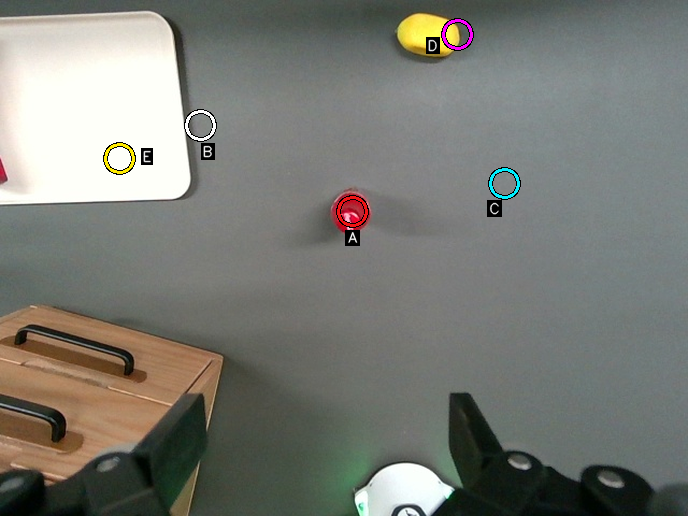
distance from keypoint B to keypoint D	15 inches
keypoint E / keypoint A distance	16 inches
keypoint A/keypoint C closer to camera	keypoint A
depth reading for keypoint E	25 inches
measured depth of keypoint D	22 inches
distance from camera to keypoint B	25 inches
